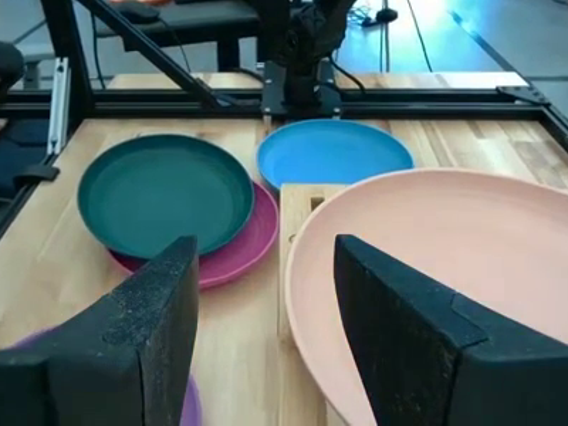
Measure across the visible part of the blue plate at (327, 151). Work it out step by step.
True size ~ 19.1 cm
Edge pixels: (257, 157), (403, 146)
Size in pixels = sqrt((403 - 257)**2 + (157 - 146)**2) = 146 px
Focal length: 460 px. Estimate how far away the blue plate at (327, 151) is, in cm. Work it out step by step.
Depth = focal length * true size / size in pixels = 460 * 19.1 / 146 = 60.2 cm
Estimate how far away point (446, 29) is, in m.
3.334
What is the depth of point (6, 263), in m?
0.507
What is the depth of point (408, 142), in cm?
66.5
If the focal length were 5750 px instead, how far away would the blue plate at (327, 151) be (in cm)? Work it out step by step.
Depth = focal length * true size / size in pixels = 5750 * 19.1 / 146 = 752.2 cm
